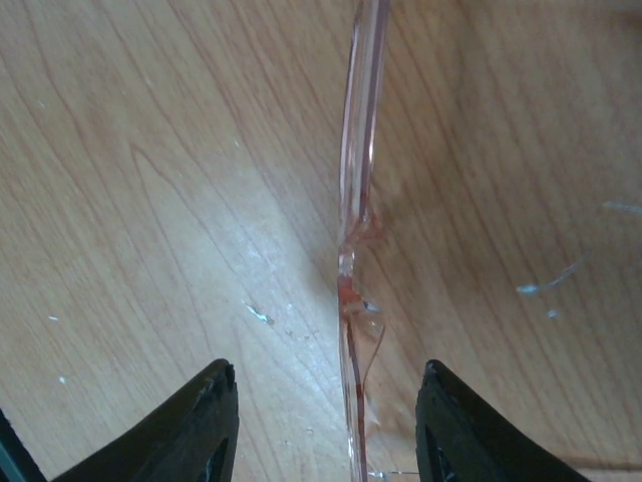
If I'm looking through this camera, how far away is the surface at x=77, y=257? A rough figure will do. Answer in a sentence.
The scene depth at the surface at x=77, y=257 is 14 centimeters.
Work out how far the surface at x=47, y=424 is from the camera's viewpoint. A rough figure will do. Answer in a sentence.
The surface at x=47, y=424 appears at a camera distance of 16 centimeters.
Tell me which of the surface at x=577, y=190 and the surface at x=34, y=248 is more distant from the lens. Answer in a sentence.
Of the surface at x=577, y=190 and the surface at x=34, y=248, the one sitting further away is the surface at x=34, y=248.
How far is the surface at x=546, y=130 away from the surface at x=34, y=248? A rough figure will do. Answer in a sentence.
The surface at x=546, y=130 and the surface at x=34, y=248 sit about 17 centimeters from each other.
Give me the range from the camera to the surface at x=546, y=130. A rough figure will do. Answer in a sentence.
The range from the camera to the surface at x=546, y=130 is 10 centimeters.
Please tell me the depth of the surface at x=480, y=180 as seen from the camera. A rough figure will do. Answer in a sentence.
The surface at x=480, y=180 sits 11 centimeters from the camera.
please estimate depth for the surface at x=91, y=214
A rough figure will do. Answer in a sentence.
In this image, the depth of the surface at x=91, y=214 is roughly 13 centimeters.
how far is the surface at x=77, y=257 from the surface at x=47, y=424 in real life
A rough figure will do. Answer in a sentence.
Between the surface at x=47, y=424 and the surface at x=77, y=257, the distance is 8 centimeters.
